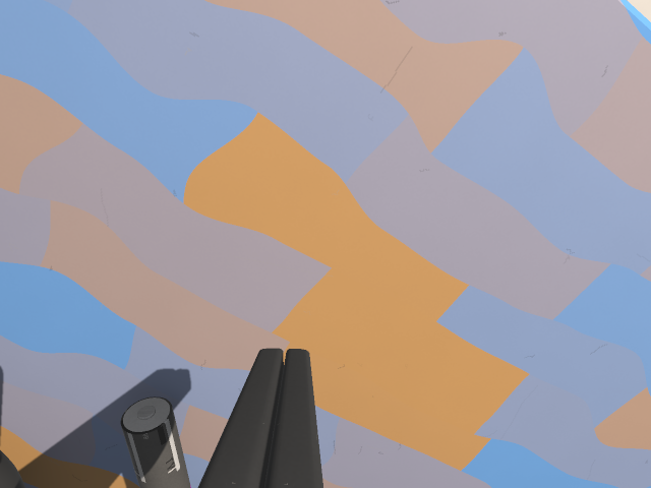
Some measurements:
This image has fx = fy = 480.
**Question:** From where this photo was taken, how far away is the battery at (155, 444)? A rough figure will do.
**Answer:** About 171 mm.

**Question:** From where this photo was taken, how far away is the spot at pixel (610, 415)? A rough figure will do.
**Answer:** About 191 mm.

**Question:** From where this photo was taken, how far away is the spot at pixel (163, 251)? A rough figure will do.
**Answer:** About 157 mm.

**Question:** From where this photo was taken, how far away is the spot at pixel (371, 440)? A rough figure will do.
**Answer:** About 196 mm.

